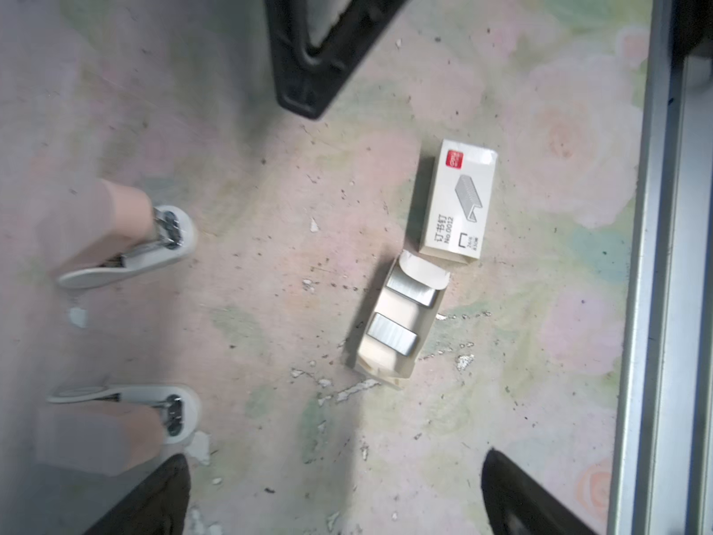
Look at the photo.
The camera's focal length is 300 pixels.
Comparing the surface at x=141, y=207 and the surface at x=573, y=184, the smaller distance from the camera belongs to the surface at x=141, y=207.
The camera is separated from the surface at x=633, y=469 by 17.1 cm.
The estimated depth of the surface at x=555, y=397 from the camera is 17.1 cm.
The surface at x=679, y=501 sits 17.1 cm from the camera.
Measured from the camera, the surface at x=242, y=189 is 16.7 cm away.
